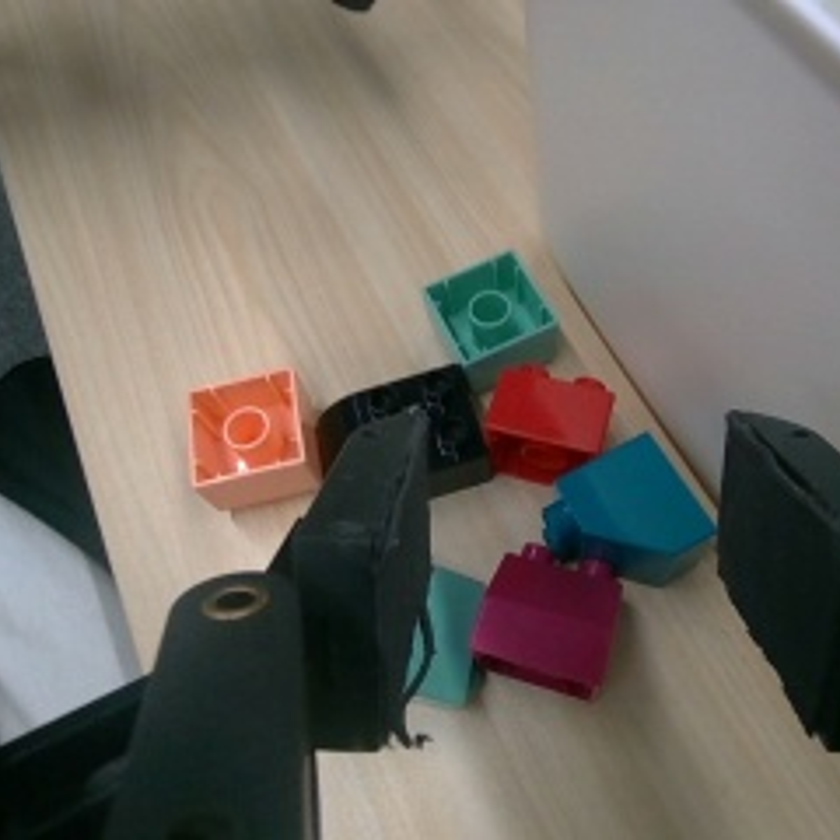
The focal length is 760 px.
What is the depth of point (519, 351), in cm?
22.5
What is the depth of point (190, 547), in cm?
22.2
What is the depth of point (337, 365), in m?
0.248
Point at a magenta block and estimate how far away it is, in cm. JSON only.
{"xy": [551, 621], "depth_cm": 17.7}
